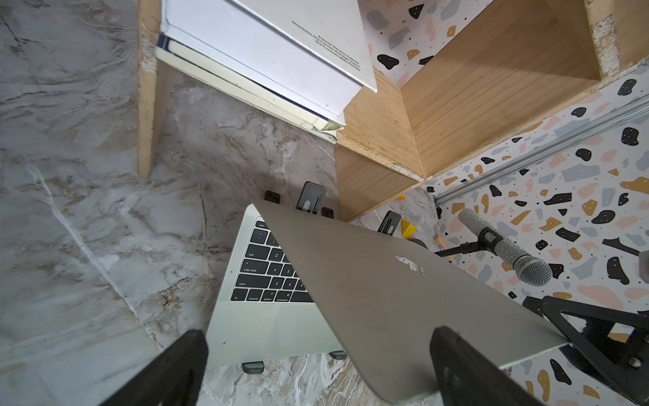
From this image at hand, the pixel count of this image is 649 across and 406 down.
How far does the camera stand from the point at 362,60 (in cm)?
19.9

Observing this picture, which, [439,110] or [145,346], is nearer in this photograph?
[145,346]

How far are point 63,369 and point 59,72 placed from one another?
353mm

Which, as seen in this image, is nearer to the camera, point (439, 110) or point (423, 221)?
point (439, 110)

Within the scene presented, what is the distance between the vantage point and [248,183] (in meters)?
0.422

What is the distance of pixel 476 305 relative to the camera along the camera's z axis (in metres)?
0.208

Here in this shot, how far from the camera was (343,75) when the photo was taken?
0.182m

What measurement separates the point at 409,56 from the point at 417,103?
0.154m

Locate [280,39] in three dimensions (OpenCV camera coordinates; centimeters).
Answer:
(-2.7, -10.9, 15.3)

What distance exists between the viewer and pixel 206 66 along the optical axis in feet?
0.547

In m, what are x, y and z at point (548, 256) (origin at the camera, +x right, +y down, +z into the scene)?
(0.633, 0.116, 0.631)

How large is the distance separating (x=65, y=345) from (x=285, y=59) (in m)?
0.339

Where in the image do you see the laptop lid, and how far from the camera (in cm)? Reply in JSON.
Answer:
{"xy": [404, 298], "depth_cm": 15.6}

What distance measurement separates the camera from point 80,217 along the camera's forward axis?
27.5cm

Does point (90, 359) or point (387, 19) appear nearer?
point (90, 359)

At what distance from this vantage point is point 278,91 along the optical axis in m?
0.188

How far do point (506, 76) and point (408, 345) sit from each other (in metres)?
0.361

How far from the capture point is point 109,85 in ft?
1.125
